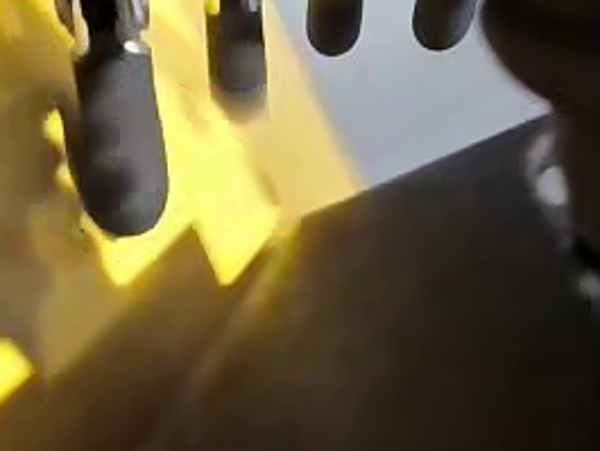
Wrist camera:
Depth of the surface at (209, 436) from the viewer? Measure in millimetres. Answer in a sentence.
The z-distance from the camera to the surface at (209, 436) is 90 mm.

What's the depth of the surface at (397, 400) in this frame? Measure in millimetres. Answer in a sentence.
Along the camera's viewing axis, the surface at (397, 400) is 78 mm out.

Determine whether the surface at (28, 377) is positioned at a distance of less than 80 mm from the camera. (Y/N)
N

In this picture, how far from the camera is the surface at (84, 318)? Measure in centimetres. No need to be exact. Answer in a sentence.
From the lens, the surface at (84, 318) is about 12 cm away.

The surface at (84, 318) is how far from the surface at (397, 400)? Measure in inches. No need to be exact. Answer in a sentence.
The estimated distance from the surface at (84, 318) to the surface at (397, 400) is 3 in.

